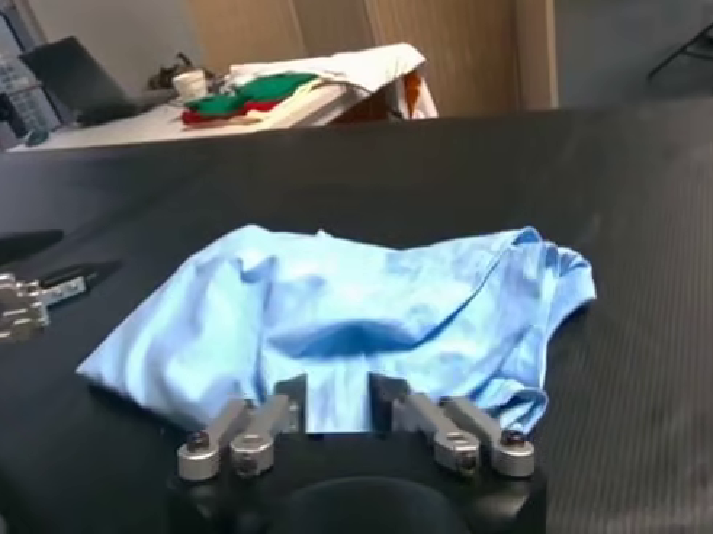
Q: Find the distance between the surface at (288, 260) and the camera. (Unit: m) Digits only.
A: 0.303
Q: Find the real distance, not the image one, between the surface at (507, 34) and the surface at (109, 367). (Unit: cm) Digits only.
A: 187.7
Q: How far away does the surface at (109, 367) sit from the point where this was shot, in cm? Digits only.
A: 30.7
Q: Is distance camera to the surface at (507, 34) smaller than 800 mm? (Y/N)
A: N
